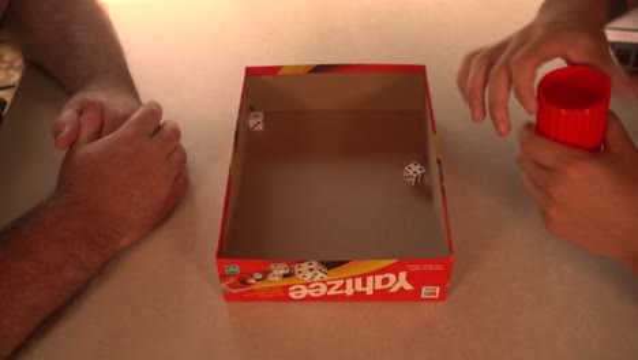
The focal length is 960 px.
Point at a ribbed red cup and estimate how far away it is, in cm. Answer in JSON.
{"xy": [574, 107], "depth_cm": 84.2}
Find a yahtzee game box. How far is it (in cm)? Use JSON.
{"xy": [334, 188], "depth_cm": 102.3}
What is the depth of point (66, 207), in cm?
96.8
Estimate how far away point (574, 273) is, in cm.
92.9
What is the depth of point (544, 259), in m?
0.94
